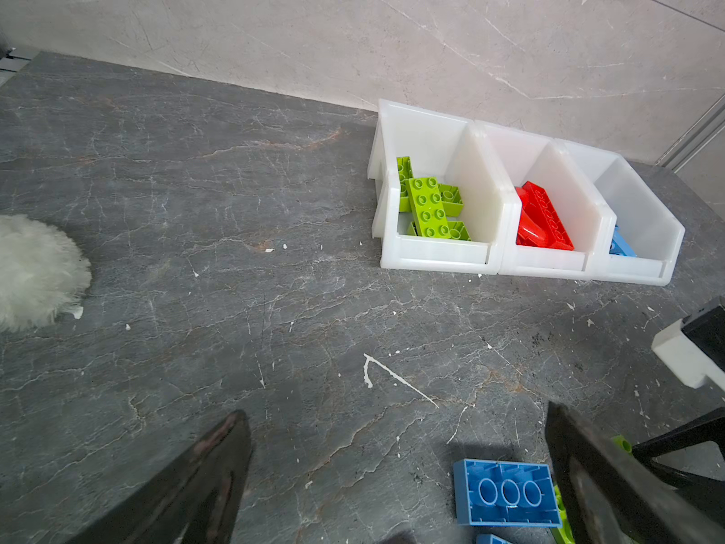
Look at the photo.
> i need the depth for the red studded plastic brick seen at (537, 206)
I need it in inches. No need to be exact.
14
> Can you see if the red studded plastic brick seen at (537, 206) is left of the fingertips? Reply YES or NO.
NO
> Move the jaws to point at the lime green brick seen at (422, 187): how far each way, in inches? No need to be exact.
right by 1, up by 0
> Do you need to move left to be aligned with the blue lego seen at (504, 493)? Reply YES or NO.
NO
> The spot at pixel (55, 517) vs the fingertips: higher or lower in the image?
lower
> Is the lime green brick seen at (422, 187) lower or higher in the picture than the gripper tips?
higher
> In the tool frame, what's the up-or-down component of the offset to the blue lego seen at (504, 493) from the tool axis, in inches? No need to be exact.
down by 5
